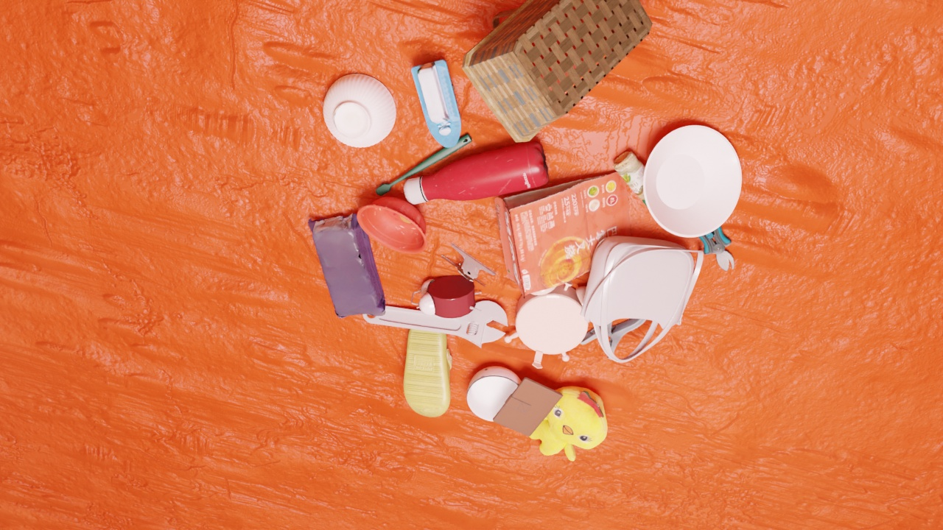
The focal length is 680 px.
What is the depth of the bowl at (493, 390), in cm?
131.7
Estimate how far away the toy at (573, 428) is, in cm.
132.9
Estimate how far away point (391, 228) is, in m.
1.129
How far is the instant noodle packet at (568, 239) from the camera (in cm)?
112.8
